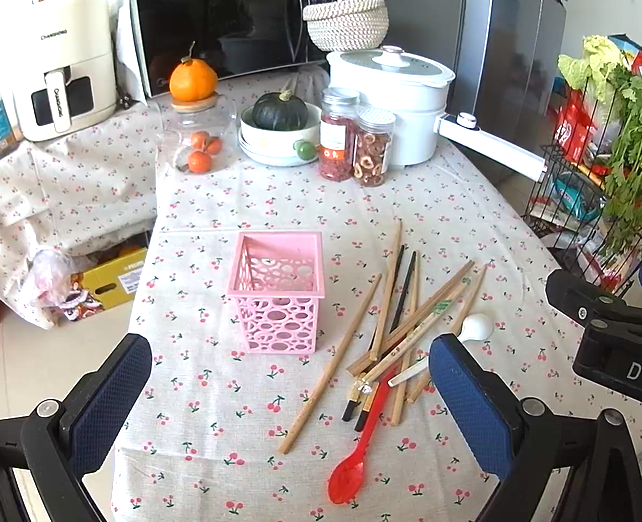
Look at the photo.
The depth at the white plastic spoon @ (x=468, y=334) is 334 mm.
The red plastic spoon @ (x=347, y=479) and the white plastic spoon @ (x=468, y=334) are 198 mm apart.
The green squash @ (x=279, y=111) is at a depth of 518 mm.
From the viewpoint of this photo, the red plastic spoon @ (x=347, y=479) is 229 mm away.
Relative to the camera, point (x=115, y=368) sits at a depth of 79 mm.
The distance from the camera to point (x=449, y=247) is 446 mm.
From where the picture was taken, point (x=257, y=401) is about 285 mm away.
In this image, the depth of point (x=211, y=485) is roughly 221 mm.
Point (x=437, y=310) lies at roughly 359 mm from the camera.
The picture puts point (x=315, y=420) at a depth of 275 mm.
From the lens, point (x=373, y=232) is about 461 mm away.
